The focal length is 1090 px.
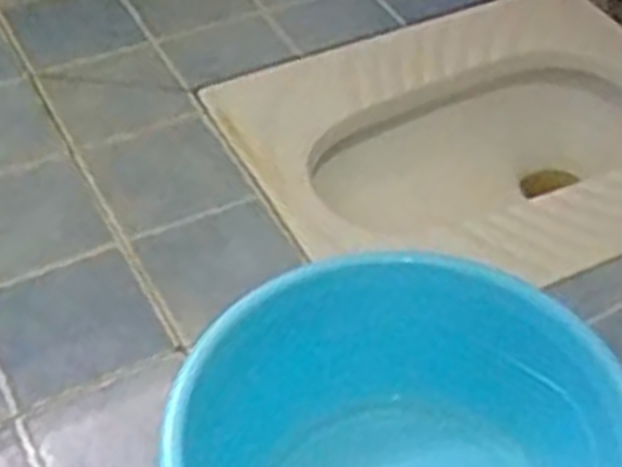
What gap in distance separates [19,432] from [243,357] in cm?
20.5

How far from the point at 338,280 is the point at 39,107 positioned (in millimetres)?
475

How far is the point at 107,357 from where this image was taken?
3.270 feet

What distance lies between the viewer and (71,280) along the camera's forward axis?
105.0 centimetres

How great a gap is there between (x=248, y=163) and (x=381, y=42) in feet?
0.81

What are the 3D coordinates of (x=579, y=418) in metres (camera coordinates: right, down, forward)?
(0.214, 0.146, 0.866)

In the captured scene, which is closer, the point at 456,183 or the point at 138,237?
the point at 138,237

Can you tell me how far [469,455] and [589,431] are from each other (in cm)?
9.9

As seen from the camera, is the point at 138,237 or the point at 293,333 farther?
the point at 138,237

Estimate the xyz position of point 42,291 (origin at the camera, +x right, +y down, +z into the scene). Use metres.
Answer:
(-0.246, 0.052, 1.041)

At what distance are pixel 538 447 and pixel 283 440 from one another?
0.667 feet

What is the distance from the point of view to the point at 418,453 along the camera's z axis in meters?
0.89

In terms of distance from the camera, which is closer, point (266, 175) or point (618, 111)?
point (266, 175)

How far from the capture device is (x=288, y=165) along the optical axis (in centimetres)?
116.1

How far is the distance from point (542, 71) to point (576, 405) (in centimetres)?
56.2

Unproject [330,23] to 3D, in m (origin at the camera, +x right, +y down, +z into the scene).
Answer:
(0.025, -0.266, 1.364)

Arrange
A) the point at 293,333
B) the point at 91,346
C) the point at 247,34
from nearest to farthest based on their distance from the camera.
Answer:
the point at 293,333 → the point at 91,346 → the point at 247,34

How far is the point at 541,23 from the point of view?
1.36 meters

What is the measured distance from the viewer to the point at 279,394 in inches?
34.71

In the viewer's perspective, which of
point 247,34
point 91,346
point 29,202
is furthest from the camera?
point 247,34

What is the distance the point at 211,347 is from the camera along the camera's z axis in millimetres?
832

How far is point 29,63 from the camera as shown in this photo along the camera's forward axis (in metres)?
1.25

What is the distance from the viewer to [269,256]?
1.11 meters
